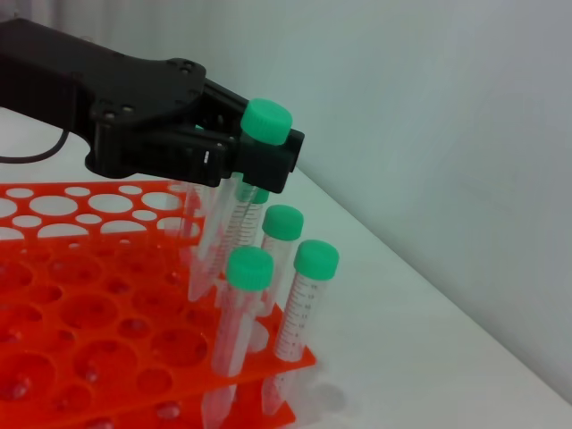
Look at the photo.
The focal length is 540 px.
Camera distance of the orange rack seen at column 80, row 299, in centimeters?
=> 29.1 centimeters.
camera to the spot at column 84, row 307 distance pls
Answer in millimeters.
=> 293 millimeters.
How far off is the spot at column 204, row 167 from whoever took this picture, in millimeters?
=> 210 millimeters.
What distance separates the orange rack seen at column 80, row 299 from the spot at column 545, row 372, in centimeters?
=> 34.8 centimeters.
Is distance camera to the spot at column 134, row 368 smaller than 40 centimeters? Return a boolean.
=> True
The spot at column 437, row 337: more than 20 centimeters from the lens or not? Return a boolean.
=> True
